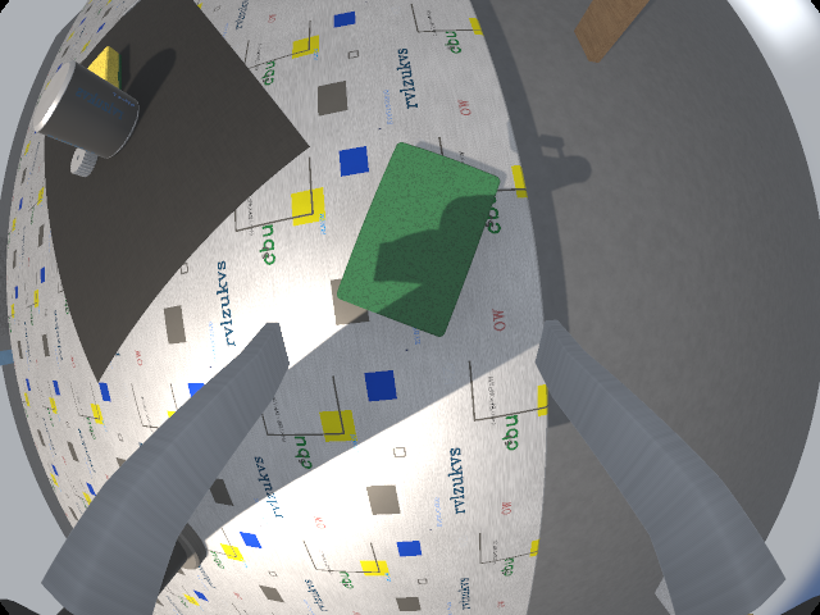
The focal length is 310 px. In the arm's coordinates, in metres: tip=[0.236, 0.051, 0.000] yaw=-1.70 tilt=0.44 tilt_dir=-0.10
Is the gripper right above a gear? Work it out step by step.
Gear: pixel (87, 163)
Spot straight below the gripper: (414, 324)
Gap right in the picture ≈ -0.371 m
Gap up in the picture ≈ 0.175 m
Picture right, in the arm's axes = (cos(yaw), sin(yaw)) = (cos(-1.70), sin(-1.70)) = (-0.129, -0.992)
Picture up, in the arm's axes = (-sin(yaw), cos(yaw)) = (0.992, -0.129)
Move = gap right × picture right + gap up × picture up = -0.371 × (-0.129, -0.992) + 0.175 × (0.992, -0.129) = (0.221, 0.345) m
Target = tip + move = (0.236, 0.051) + (0.221, 0.345) = (0.457, 0.396) m
Distance to move = √(0.221² + 0.345²) = 0.410 m
Lined up (within 0.02 m)? 0.410 ≥ 0.02, so no
